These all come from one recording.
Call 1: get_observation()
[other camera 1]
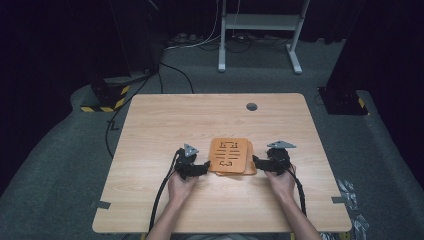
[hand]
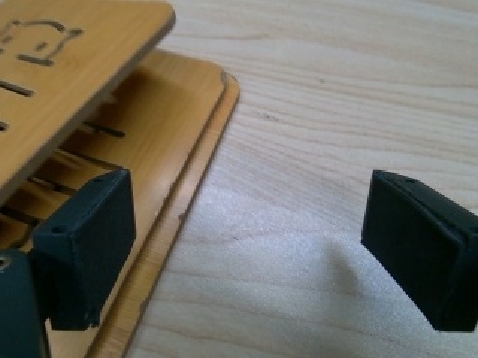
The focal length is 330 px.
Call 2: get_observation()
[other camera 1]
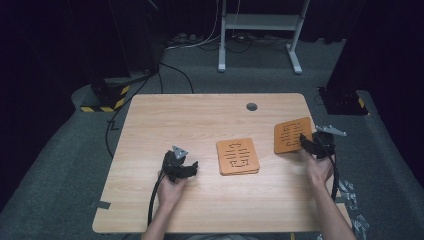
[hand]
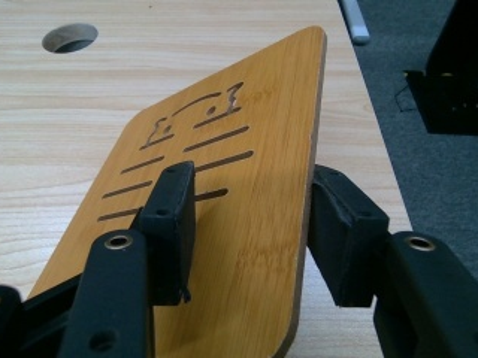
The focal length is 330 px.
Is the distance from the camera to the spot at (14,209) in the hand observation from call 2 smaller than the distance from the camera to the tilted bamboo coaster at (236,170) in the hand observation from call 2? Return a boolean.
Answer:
False
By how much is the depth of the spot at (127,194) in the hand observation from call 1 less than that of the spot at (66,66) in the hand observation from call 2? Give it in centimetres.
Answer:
17.6
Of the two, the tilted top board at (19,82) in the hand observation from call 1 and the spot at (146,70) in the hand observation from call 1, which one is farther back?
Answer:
spot at (146,70) in the hand observation from call 1
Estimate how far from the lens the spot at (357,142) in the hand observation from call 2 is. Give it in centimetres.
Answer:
21.2
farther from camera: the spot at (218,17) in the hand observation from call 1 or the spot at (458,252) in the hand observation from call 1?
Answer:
spot at (218,17) in the hand observation from call 1
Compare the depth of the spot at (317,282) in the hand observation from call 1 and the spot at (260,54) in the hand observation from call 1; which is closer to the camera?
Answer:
spot at (317,282) in the hand observation from call 1
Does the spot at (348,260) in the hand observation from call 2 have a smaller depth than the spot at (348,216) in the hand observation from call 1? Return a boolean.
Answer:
True
